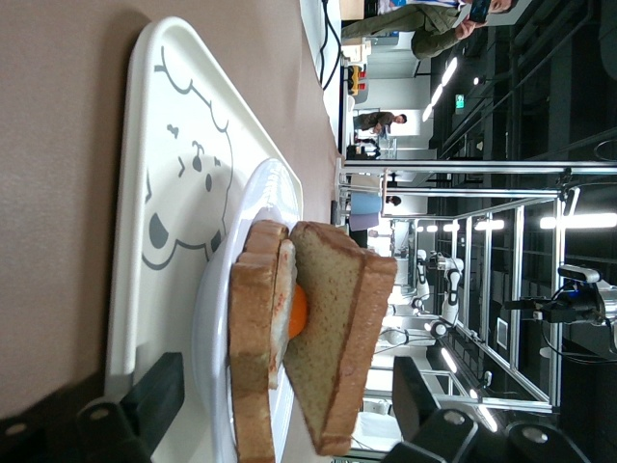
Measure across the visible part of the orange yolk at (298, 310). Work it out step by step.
Real size ≈ 2.8 cm
Edges: (295, 335), (302, 290)
Size in pixels = √((302 − 295)² + (335 − 290)²) = 46 px
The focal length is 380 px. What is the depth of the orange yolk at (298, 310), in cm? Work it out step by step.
Distance from the camera = focal length × real size ÷ size in pixels = 380 × 2.8 ÷ 46 = 23.1 cm
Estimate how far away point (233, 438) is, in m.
0.180
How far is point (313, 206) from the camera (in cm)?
75.1
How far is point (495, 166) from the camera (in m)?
1.403
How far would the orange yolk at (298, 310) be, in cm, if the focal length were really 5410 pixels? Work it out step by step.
Distance from the camera = focal length × real size ÷ size in pixels = 5410 × 2.8 ÷ 46 = 329.3 cm
